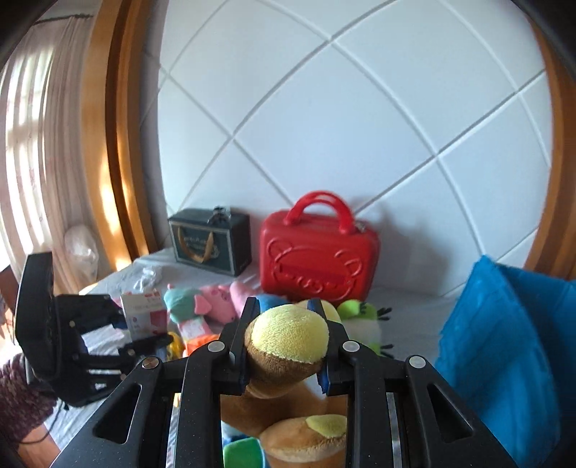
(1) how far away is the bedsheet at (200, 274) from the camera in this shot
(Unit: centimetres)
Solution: around 74.7 cm
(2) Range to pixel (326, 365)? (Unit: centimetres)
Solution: around 7.1 cm
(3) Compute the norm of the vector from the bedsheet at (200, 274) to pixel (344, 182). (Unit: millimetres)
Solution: around 567 mm
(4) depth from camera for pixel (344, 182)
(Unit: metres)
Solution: around 0.594 m
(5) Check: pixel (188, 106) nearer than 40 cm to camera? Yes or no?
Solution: no
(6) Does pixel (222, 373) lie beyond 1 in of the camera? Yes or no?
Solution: yes
